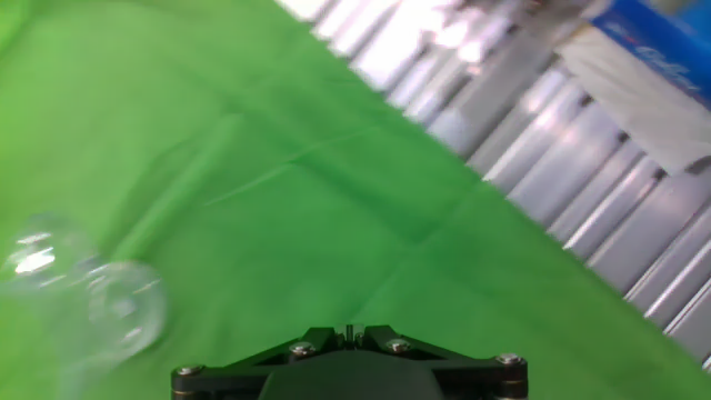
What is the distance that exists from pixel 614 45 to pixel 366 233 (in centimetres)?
20.6

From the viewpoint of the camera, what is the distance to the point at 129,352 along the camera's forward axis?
1.162 feet

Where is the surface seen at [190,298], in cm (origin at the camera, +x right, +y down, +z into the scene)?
(-11.7, 7.2, 35.1)

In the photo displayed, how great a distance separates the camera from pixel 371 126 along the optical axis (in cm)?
34.2

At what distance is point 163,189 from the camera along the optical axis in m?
0.351

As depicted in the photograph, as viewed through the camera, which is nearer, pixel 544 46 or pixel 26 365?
pixel 544 46

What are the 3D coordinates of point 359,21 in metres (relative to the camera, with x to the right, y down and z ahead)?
(0.000, -0.119, 0.344)

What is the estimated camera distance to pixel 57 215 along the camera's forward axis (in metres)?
0.356

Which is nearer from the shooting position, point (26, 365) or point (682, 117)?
point (682, 117)

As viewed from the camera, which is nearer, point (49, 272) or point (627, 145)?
point (627, 145)

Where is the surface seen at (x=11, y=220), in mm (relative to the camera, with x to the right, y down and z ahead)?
(-247, 18, 358)

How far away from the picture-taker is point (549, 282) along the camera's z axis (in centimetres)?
33.6

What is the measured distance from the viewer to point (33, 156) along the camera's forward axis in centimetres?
35.6

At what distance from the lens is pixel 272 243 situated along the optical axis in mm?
347

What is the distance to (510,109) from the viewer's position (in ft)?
1.115

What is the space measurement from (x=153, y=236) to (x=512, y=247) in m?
0.247

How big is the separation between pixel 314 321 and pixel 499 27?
0.236m

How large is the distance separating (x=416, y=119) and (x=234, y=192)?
0.135m

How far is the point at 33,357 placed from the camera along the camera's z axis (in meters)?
0.358

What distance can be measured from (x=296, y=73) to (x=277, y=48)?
0.022m

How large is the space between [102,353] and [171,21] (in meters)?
0.237
